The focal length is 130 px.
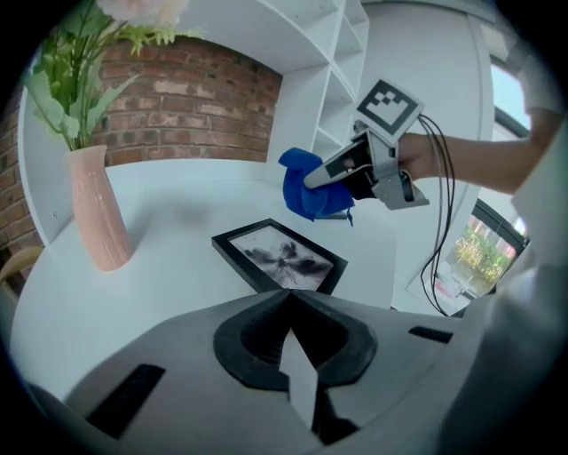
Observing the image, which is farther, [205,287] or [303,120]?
[303,120]

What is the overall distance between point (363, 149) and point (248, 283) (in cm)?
20.3

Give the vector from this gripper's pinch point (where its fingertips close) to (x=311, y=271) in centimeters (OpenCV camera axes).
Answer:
(2.0, 0.0, 3.9)

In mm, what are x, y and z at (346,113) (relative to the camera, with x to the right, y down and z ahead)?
(289, -545, 506)

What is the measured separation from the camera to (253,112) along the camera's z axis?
1.594ft

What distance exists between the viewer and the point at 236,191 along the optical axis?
1.252 feet

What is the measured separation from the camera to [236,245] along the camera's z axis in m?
0.16

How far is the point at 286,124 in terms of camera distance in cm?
45.7

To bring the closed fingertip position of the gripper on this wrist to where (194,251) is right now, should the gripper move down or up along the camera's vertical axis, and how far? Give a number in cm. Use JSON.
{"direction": "up", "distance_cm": 2.1}

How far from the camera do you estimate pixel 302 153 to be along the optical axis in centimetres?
19.9

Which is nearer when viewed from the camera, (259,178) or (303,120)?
(303,120)

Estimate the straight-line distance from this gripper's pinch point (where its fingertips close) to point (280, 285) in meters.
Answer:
0.02

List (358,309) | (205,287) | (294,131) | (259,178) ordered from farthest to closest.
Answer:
(259,178)
(294,131)
(205,287)
(358,309)

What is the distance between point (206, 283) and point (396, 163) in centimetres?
23.3

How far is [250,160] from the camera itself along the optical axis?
609 millimetres

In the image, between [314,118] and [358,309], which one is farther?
[314,118]

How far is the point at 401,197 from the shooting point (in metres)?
0.14

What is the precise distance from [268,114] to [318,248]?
68.6 cm

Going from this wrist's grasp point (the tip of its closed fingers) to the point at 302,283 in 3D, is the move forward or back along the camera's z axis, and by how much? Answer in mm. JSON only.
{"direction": "forward", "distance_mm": 22}

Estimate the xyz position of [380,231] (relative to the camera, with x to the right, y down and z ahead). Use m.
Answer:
(0.276, 0.018, 0.350)

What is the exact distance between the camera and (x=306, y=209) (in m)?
0.22

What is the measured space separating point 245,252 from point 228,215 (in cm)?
12.0

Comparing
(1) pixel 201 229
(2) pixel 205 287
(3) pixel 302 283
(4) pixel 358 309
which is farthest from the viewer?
(1) pixel 201 229

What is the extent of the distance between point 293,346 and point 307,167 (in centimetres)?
23.1

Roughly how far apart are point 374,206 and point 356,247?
0.45 meters

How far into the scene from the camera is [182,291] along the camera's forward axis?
98mm

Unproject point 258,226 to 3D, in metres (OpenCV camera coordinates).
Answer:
(-0.044, 0.001, 0.206)
